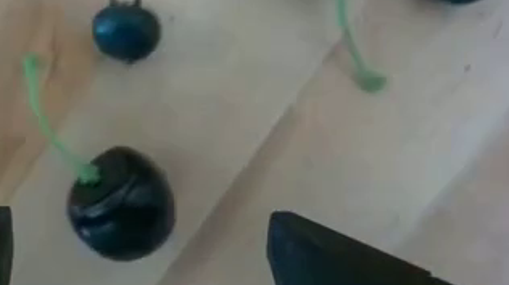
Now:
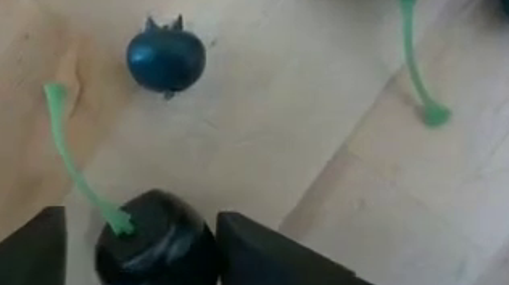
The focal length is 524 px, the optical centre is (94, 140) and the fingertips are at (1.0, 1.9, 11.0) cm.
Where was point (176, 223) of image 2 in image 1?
[137, 172]
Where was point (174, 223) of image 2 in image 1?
[135, 172]
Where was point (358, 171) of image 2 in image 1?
[304, 131]
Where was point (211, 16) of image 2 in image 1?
out of view
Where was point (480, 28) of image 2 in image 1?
[411, 4]
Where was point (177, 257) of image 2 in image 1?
[137, 201]
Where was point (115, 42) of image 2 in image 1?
[84, 17]
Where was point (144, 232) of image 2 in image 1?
[108, 181]
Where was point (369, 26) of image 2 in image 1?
[311, 2]
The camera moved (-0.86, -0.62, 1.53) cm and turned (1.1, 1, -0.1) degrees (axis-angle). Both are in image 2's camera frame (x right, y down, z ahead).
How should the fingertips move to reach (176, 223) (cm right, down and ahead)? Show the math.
Same point in image 1: (137, 172)
Lens distortion: small
Without the rotation = (137, 172) rotated by (-1.1, -1, 0.1) degrees = (128, 182)
Shift in x = 128 − 176 = -48 px
Pixels from centre = 128 − 94 = 34 px
Depth = (focal length × move right − pixels from centre × move ahead) ÷ shift = (524 × (-0.86) − 34 × 1.53) ÷ (-48) = (-450.64 − 52.02) ÷ (-48) = -502.66 ÷ (-48) = 10.5 cm
Right of the camera = (x − centre x) × depth ÷ focal length = (176 − 94) × 10.5 ÷ 524 = 1.6 cm
Down from the camera = (y − centre y) × depth ÷ focal length = (223 − 140) × 10.5 ÷ 524 = 1.7 cm
From the fingertips = (right, down, depth) − fingertips = (1.6, 1.7, 10.5) − (1.0, 1.9, 11.0) = (0.6, -0.2, -0.5) cm
Between the fingers? yes
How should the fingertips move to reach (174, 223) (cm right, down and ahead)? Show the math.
Same point in image 1: (135, 172)
Lens distortion: small
Without the rotation = (135, 172) rotated by (-1.1, -1, 0.1) degrees = (126, 182)
Shift in x = 126 − 174 = -48 px
Pixels from centre = 126 − 94 = 32 px
Depth = (focal length × move right − pixels from centre × move ahead) ÷ shift = (524 × (-0.86) − 32 × 1.53) ÷ (-48) = (-450.64 − 48.96) ÷ (-48) = -499.6 ÷ (-48) = 10.4 cm
Right of the camera = (x − centre x) × depth ÷ focal length = (174 − 94) × 10.4 ÷ 524 = 1.6 cm
Down from the camera = (y − centre y) × depth ÷ focal length = (223 − 140) × 10.4 ÷ 524 = 1.6 cm
From the fingertips = (right, down, depth) − fingertips = (1.6, 1.6, 10.4) − (1.0, 1.9, 11.0) = (0.6, -0.3, -0.6) cm
Between the fingers? yes
